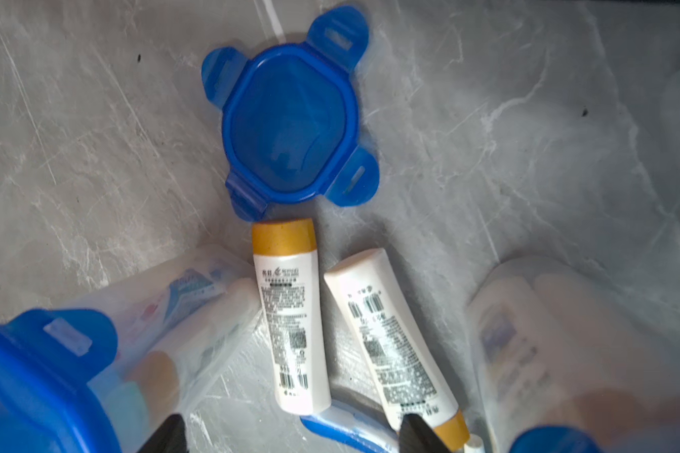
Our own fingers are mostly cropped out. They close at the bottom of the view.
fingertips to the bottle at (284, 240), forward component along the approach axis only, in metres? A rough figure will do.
0.12 metres along the approach axis.
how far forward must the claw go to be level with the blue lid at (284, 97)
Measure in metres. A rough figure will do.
0.15 metres.
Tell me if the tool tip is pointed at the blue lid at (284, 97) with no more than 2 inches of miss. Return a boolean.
false
